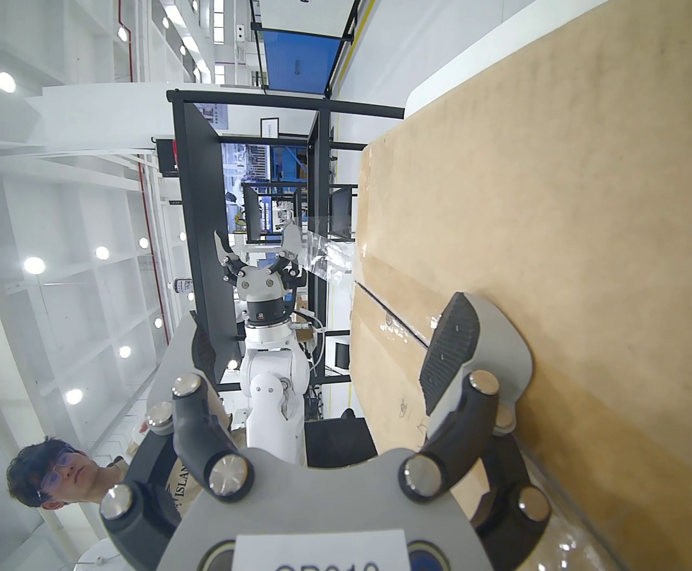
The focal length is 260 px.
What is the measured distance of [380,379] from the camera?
22.0 cm

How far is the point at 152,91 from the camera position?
301.8cm

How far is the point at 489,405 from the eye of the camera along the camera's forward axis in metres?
0.069

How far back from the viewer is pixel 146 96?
9.961 feet

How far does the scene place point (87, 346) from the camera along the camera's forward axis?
3728mm

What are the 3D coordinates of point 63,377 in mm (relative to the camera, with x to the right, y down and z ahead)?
(-3699, 1272, 3274)

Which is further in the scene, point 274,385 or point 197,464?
point 274,385

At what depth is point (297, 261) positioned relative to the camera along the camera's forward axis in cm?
37.9

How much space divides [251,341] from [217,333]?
0.469m

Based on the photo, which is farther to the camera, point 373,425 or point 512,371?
point 373,425

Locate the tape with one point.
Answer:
(324, 255)

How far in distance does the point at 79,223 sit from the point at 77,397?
2479 millimetres

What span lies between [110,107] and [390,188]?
4557 millimetres

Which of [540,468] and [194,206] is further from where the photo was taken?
[194,206]

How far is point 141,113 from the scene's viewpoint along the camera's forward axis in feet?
10.169

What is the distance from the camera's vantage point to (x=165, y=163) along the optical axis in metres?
3.308

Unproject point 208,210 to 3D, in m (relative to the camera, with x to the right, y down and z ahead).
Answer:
(-0.377, -0.199, 0.736)

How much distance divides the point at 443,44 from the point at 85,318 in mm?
5285
